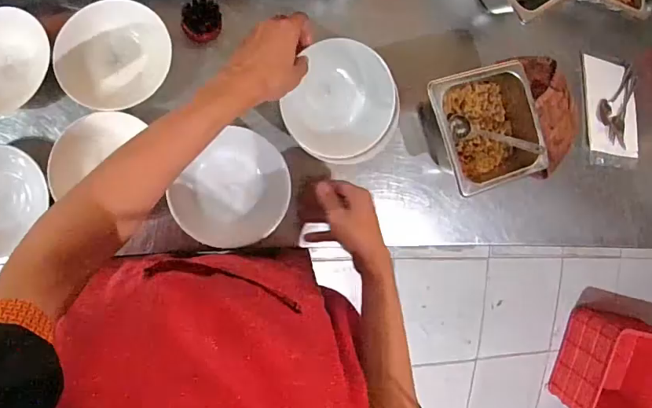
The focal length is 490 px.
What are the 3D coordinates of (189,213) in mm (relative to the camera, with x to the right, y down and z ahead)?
(-182, 12, 632)

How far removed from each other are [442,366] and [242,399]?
1.69 m

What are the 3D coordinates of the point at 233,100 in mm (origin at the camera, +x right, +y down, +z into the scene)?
(-86, -103, 465)

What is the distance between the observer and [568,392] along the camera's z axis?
6.257 feet

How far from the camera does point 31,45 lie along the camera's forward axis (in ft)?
1.95

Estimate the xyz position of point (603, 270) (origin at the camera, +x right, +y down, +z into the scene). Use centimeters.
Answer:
(129.6, 21.1, 195.0)

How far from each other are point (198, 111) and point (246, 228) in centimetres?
23.0

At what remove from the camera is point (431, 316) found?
1.76 m

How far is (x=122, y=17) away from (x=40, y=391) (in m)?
0.52

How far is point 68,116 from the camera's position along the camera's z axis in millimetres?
625

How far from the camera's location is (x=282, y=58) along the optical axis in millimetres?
508

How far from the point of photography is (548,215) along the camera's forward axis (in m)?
0.82

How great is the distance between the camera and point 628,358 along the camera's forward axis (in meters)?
1.88

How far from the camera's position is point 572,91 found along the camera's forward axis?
2.629ft

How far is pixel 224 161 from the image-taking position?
0.65 meters
